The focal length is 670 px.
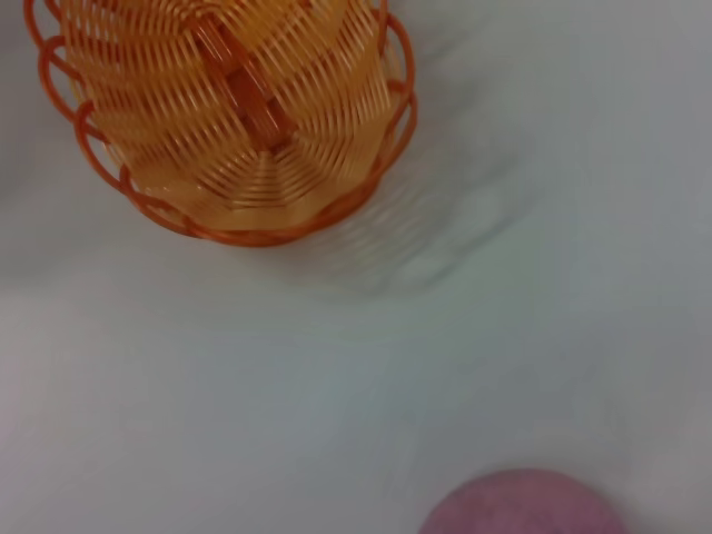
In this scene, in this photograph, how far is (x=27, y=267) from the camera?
26.9cm

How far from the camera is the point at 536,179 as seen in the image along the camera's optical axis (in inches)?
10.18

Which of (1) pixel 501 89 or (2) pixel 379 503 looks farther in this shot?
(1) pixel 501 89

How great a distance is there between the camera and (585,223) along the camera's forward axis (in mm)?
251

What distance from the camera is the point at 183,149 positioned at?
0.860ft

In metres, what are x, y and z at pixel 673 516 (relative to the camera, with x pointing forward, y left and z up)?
(0.216, -0.098, -0.079)

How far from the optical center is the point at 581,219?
0.825ft

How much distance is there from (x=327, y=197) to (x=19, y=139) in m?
0.148

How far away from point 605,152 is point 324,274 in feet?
0.384

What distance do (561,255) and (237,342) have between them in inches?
4.85

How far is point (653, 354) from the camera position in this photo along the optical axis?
232 millimetres

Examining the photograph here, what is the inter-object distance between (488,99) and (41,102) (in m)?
0.191

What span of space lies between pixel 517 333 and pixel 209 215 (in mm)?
118

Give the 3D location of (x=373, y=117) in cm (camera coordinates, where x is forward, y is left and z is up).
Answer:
(24.5, -0.4, 5.5)

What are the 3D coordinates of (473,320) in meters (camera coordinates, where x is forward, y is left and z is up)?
(0.243, -0.040, -0.019)

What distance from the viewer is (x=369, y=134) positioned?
242 millimetres

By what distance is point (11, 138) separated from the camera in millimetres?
291

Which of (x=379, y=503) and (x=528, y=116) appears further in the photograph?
(x=528, y=116)

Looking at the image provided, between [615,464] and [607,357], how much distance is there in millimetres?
35

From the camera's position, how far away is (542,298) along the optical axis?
243mm

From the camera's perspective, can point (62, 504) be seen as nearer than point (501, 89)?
Yes
